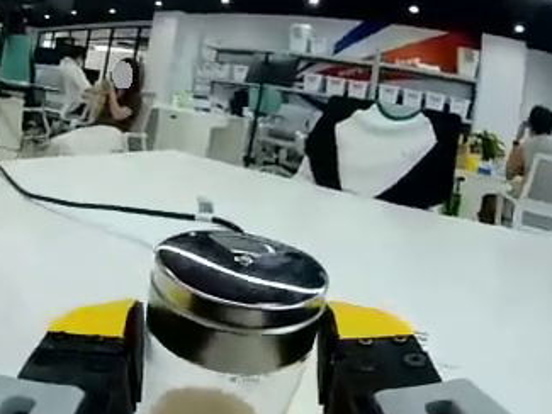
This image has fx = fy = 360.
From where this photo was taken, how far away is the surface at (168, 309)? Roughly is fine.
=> 9cm
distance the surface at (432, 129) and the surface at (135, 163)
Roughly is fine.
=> 78cm
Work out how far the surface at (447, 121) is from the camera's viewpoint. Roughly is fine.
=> 85cm
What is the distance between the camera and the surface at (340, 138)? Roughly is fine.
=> 102cm
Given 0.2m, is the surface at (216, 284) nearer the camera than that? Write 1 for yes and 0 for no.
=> 1
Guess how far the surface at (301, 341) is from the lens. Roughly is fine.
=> 10cm
